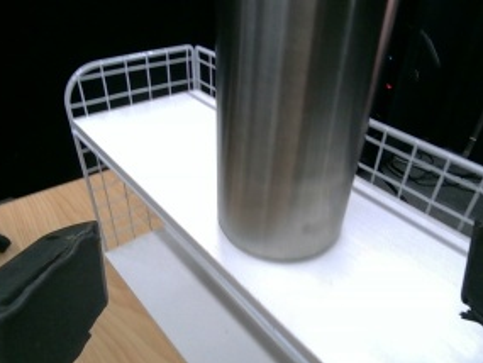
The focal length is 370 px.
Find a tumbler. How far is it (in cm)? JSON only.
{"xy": [292, 128], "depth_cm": 17.5}
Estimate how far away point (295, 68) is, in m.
0.158
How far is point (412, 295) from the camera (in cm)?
21.1
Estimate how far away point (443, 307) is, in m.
0.206
